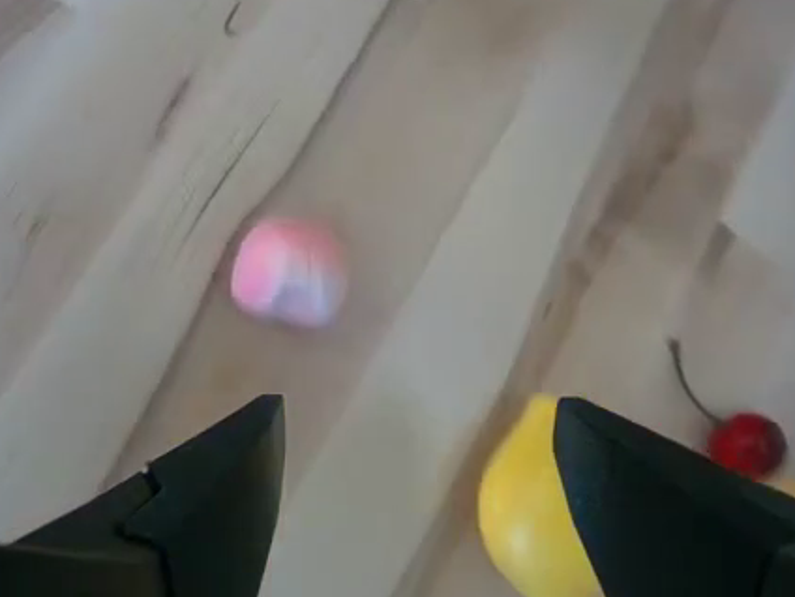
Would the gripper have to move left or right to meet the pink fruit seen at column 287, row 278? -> left
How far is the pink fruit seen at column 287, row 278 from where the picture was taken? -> 16.2 cm
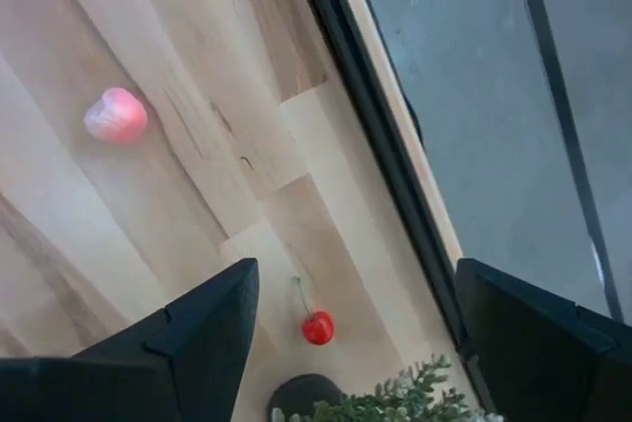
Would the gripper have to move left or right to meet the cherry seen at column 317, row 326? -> left
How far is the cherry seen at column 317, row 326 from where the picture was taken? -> 29.5 cm
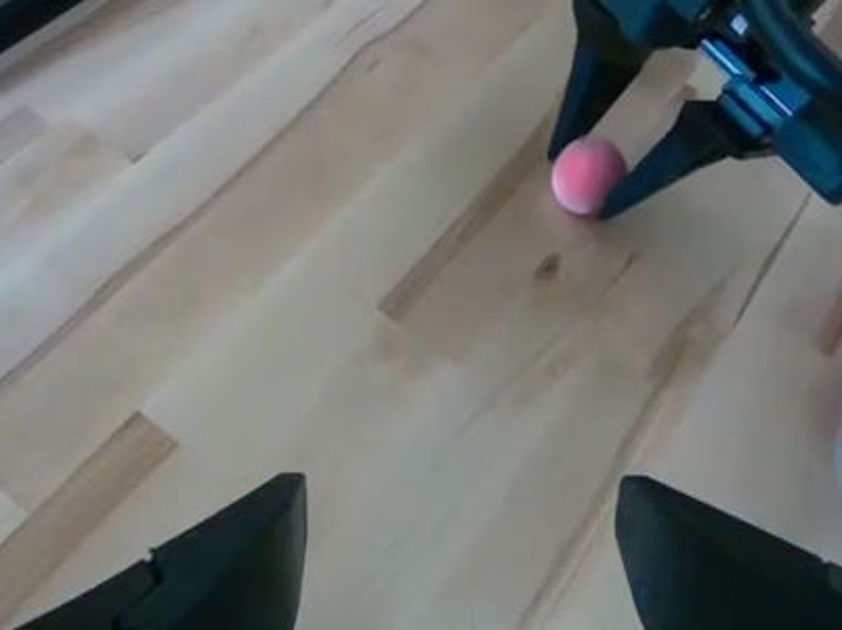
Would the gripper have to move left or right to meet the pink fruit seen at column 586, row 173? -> right
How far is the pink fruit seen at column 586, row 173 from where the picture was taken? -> 30.8 cm
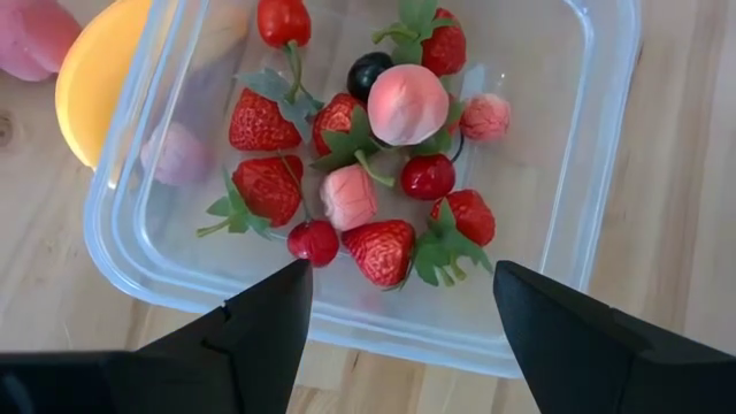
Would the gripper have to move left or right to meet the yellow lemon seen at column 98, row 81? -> left
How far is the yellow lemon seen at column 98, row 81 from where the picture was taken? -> 14.1 cm
